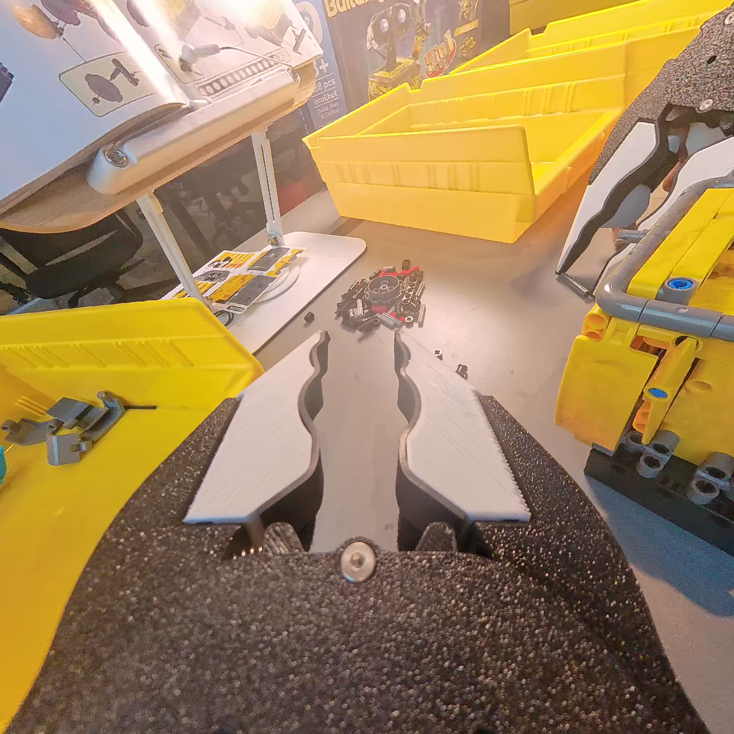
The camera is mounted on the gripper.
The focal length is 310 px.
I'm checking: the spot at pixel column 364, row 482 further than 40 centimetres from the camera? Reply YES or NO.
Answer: NO
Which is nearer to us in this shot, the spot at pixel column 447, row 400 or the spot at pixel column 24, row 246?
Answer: spot at pixel column 447, row 400
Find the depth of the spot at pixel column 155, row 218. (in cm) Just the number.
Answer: 25
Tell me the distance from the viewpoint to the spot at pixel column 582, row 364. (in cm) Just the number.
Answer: 12
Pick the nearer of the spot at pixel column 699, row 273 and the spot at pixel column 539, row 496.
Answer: spot at pixel column 539, row 496
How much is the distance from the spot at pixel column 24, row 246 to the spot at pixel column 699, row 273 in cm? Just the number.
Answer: 244
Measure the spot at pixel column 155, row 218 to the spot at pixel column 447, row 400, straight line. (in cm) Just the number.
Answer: 28
